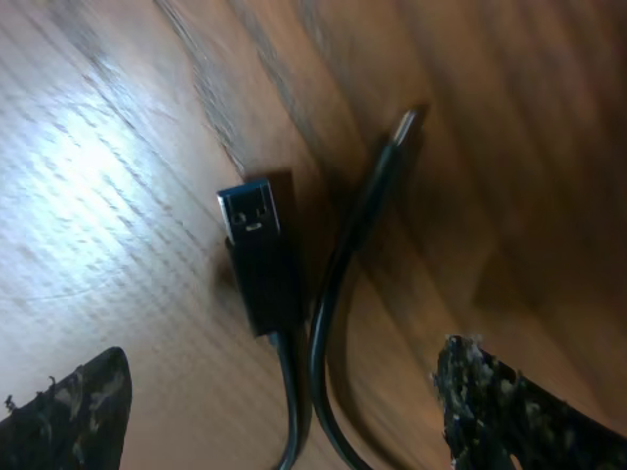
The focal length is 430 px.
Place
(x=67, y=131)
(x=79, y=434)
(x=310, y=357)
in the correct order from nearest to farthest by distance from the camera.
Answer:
(x=79, y=434)
(x=67, y=131)
(x=310, y=357)

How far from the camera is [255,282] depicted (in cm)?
10.5

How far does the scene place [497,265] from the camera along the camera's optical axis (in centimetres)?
11.2

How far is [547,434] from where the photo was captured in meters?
0.064

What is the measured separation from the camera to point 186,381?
0.427ft

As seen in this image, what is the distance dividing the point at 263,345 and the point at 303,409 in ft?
0.086

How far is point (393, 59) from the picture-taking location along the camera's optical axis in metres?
0.092

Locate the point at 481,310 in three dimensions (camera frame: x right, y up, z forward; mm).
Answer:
(44, -20, 117)

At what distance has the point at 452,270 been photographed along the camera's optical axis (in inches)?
4.43

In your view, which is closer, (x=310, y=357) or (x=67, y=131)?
(x=67, y=131)

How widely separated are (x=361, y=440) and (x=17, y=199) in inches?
4.93

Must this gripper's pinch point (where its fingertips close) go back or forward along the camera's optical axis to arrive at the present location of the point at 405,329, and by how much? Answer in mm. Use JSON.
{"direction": "forward", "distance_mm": 26}

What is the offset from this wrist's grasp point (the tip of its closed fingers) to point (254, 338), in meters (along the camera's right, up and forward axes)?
(-0.008, 0.004, 0.028)

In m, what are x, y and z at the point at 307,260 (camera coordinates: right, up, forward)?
(-0.002, -0.007, 0.112)

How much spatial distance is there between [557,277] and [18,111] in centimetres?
14.0

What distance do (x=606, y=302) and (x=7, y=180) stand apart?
0.159m

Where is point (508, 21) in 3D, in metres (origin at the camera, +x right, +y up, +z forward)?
(0.039, 0.043, 0.089)

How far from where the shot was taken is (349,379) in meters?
0.128

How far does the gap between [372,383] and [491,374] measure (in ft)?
0.174

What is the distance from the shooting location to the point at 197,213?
107 mm

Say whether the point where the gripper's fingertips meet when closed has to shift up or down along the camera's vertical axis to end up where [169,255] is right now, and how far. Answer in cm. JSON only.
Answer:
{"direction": "up", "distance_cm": 2.9}

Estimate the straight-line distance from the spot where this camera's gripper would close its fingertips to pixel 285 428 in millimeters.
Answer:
51

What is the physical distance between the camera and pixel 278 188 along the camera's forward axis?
104 mm

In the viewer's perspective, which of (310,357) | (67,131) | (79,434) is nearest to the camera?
(79,434)

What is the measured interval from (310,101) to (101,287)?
3.09 inches

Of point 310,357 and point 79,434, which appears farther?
point 310,357
